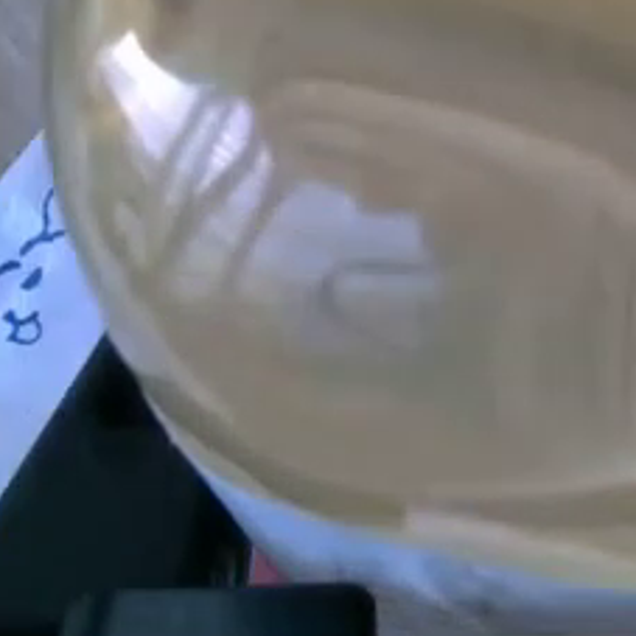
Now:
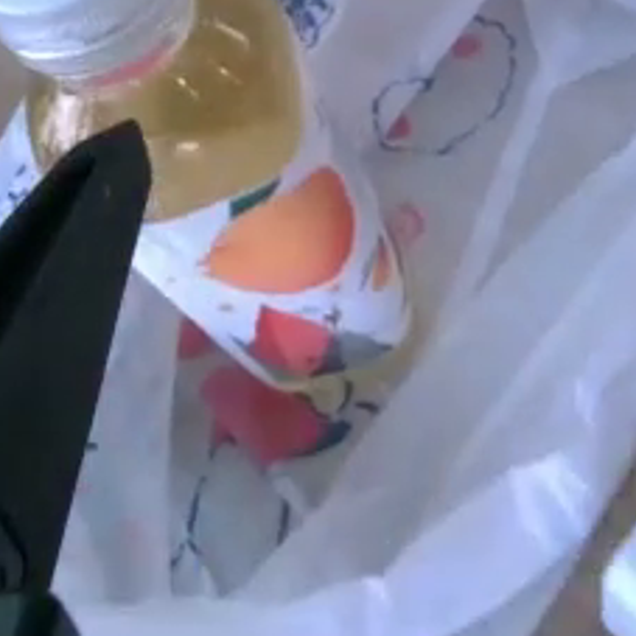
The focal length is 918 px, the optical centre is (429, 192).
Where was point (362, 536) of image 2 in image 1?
out of view
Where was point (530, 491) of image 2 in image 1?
out of view
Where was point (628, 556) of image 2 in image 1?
out of view
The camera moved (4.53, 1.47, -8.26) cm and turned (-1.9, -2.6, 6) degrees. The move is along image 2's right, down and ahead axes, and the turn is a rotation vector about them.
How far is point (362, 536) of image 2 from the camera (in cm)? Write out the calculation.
Match in image 1: out of view, so can't triangulate
Estimated depth ≈ 26.1 cm
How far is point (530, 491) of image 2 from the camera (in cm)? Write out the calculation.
Match in image 1: out of view, so can't triangulate
Estimated depth ≈ 22.3 cm
